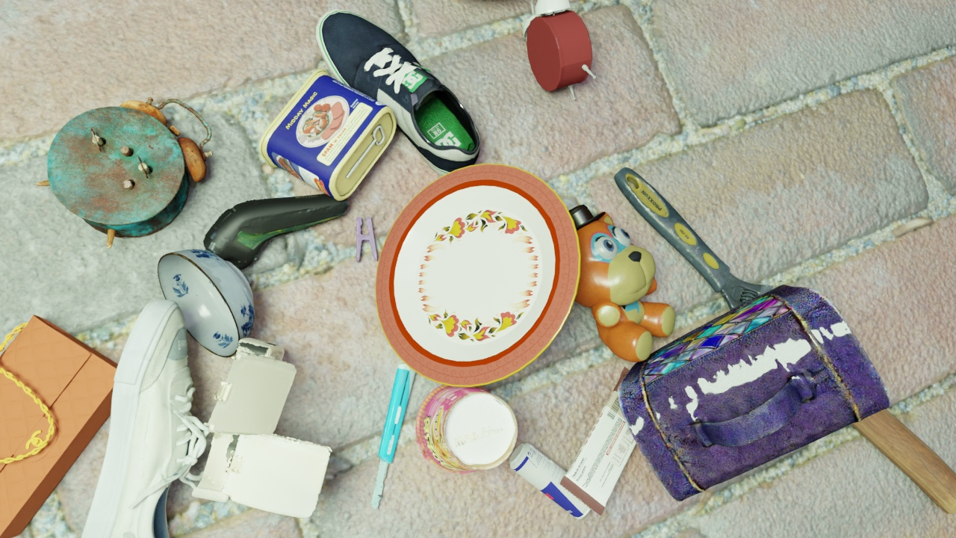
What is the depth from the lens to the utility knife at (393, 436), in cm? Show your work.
Opposite edges: (407, 365), (373, 508)
Physical size across the view ≈ 15.1 cm
Apparent size = √((407 - 373)² + (508 - 365)²) = 147 px
Focal length ≈ 690 px
Distance from the camera = focal length · physical size / apparent size = 690 · 15.1 / 147 = 70.9 cm
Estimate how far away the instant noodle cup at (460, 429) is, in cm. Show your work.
Opposite edges: (415, 429), (518, 429)
Physical size across the view ≈ 10.1 cm
Apparent size = 518 - 415 = 103 px
Distance from the camera = focal length · physical size / apparent size = 690 · 10.1 / 103 = 67.7 cm
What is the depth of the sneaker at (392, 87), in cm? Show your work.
Opposite edges: (322, 17), (476, 159)
Physical size across the view ≈ 22.8 cm
Apparent size = √((476 - 322)² + (159 - 17)²) = 209 px
Distance from the camera = focal length · physical size / apparent size = 690 · 22.8 / 209 = 75.3 cm
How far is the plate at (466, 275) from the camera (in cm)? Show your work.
Opposite edges: (478, 164), (477, 386)
Physical size across the view ≈ 22.5 cm
Apparent size = √((478 - 477)² + (386 - 164)²) = 222 px
Distance from the camera = focal length · physical size / apparent size = 690 · 22.5 / 222 = 69.9 cm
